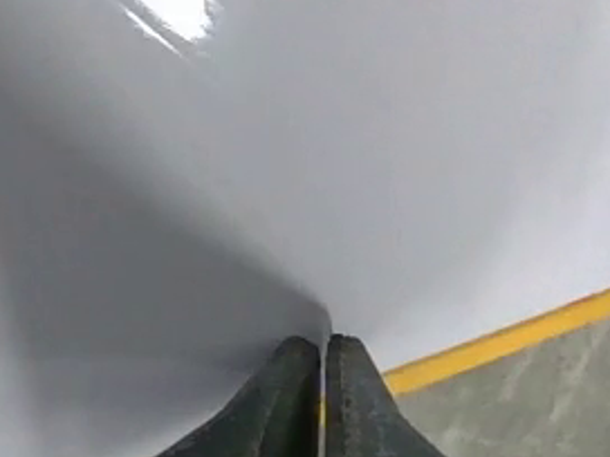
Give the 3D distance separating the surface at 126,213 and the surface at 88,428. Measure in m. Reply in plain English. That's roughly 0.038 m.
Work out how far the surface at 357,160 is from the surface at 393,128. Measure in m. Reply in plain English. It's about 0.007 m.
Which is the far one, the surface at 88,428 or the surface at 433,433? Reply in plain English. The surface at 433,433 is the farther one.
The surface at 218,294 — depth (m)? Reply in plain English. Maybe 0.144 m.
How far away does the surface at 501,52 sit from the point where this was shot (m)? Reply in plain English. The surface at 501,52 sits about 0.141 m away.
